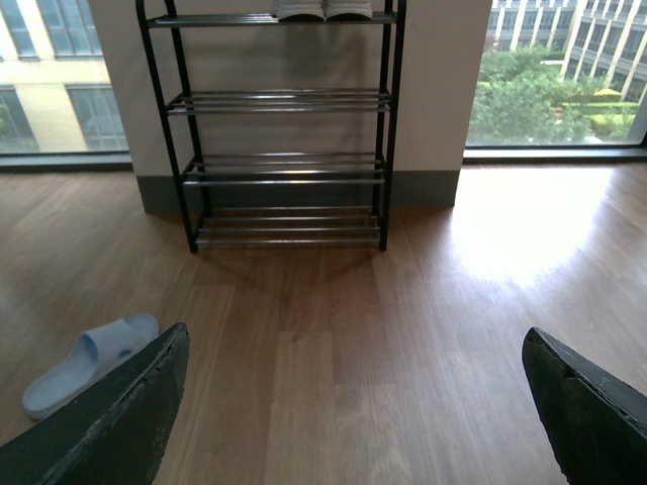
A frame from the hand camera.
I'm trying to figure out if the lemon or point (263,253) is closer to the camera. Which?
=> Can't see any lemon
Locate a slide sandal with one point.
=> (89,360)
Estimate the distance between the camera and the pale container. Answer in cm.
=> No pale container visible
